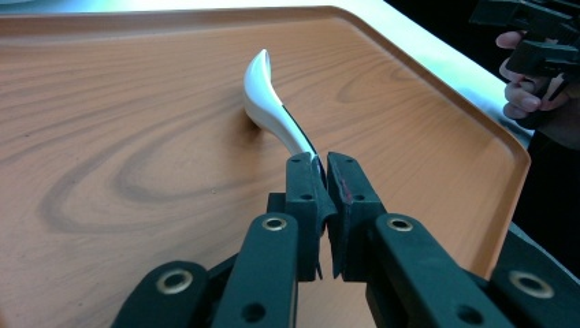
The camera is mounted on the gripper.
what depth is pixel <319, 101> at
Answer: roughly 9.2 in
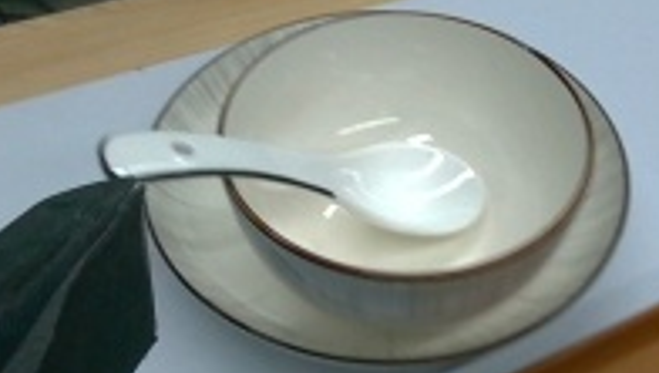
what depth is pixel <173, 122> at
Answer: roughly 11.6 in
